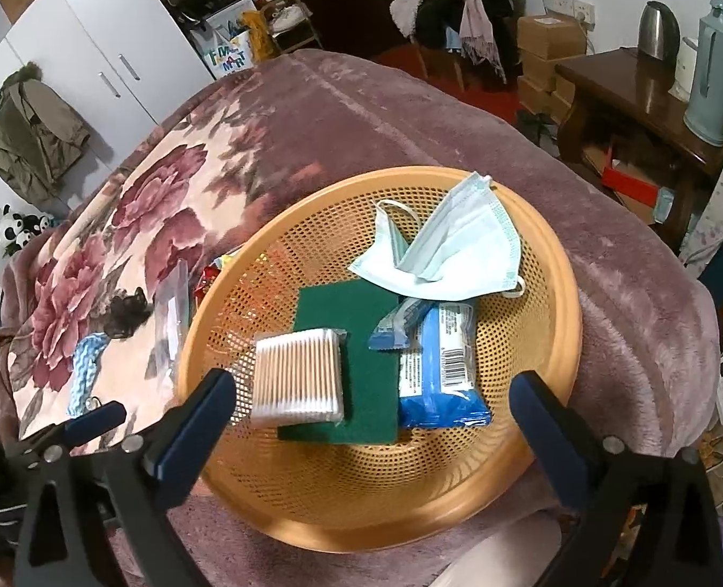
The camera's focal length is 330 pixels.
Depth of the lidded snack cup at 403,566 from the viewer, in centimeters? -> No lidded snack cup visible.
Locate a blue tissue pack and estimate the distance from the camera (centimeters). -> 440,367, 22.4 centimetres
